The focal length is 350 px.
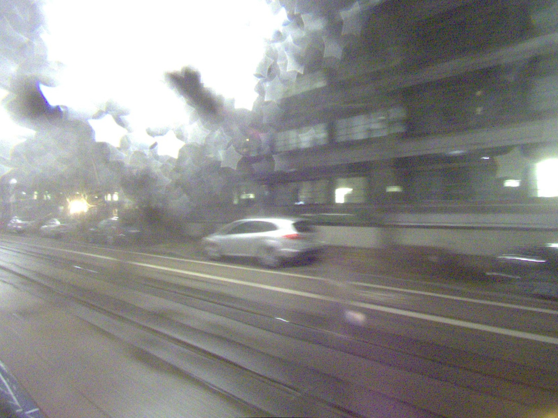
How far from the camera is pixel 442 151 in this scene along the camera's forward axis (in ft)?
66.2

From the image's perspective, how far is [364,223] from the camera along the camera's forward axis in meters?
14.6

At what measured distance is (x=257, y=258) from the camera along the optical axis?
10.7 meters

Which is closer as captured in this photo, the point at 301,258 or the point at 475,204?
the point at 301,258

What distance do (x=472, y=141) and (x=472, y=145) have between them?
0.20 m

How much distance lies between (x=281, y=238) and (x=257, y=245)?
100 cm

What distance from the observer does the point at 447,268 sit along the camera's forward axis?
779 centimetres

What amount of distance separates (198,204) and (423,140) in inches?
914

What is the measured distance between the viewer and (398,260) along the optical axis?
28.3 feet

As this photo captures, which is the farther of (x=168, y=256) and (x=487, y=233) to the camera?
(x=168, y=256)

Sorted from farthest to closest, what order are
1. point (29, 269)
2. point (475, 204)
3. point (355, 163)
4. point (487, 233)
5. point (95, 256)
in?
point (355, 163), point (475, 204), point (95, 256), point (487, 233), point (29, 269)

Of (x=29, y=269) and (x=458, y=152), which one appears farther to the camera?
(x=458, y=152)

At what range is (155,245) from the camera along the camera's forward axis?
56.7ft

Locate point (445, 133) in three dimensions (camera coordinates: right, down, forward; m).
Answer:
(9.62, -4.26, 20.07)

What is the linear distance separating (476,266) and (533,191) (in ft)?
41.6

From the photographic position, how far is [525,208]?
17613 millimetres

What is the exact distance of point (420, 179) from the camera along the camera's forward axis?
20.8 meters

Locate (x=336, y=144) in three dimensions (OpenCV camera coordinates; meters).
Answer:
(3.89, -4.23, 23.38)

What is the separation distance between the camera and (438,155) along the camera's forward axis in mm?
19028

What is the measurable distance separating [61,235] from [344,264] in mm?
22581

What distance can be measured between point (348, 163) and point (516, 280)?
17.1 m

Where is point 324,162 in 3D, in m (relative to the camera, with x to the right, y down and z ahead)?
(3.32, -3.37, 25.64)

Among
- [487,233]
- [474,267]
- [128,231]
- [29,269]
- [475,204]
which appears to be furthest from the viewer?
[475,204]
